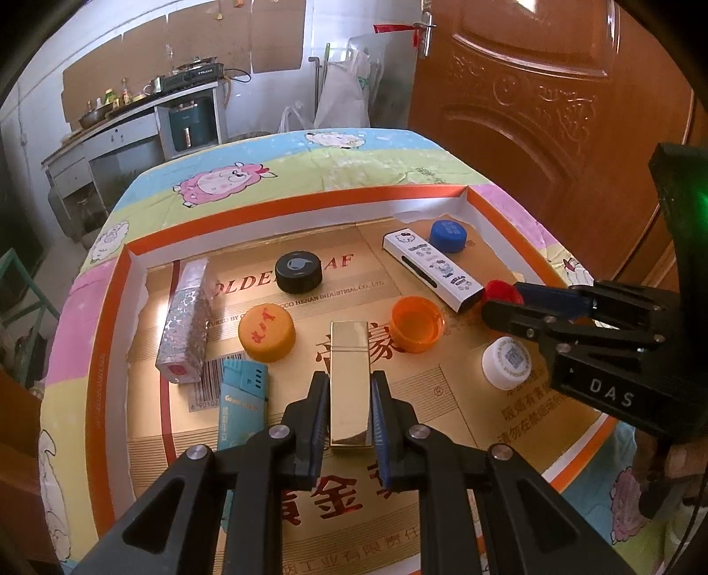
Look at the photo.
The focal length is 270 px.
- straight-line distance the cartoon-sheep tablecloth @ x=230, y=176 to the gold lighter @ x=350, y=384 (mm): 294
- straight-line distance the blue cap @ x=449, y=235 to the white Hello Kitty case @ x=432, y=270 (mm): 48
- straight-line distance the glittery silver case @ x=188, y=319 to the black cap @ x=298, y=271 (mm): 70
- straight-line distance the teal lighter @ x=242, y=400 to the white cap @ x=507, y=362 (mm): 134
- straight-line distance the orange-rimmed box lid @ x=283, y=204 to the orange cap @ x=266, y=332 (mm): 102
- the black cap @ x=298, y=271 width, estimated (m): 0.029
